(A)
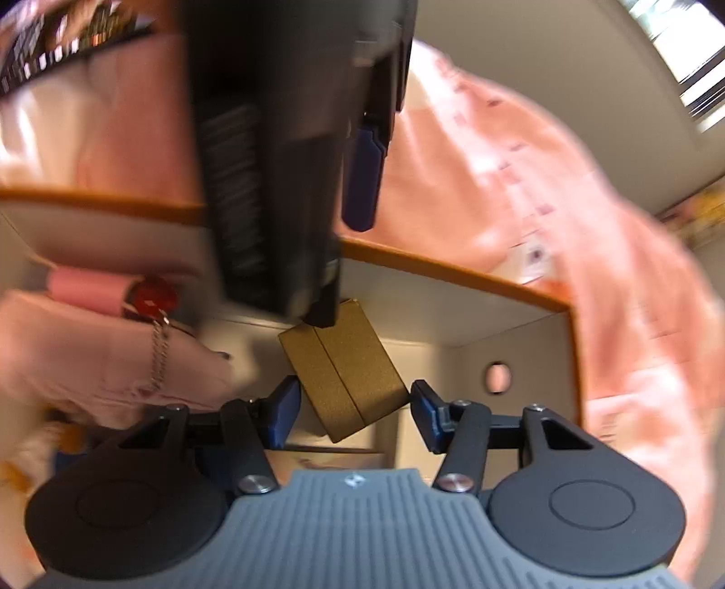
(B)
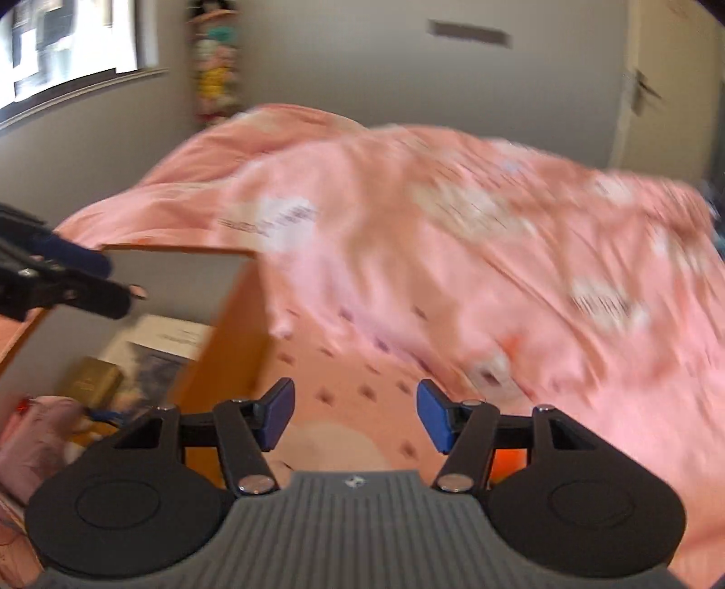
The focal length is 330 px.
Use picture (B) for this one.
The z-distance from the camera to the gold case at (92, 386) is 0.26 m.
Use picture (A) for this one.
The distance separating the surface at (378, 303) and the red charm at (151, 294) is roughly 0.11 m.
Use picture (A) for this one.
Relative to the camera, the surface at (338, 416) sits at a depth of 0.13 m.
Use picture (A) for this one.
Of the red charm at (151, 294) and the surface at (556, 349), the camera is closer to the red charm at (151, 294).
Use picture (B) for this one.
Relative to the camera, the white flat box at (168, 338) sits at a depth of 0.34 m.
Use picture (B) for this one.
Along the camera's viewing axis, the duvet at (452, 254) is 0.45 m out.
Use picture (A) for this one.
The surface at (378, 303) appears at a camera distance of 0.17 m.
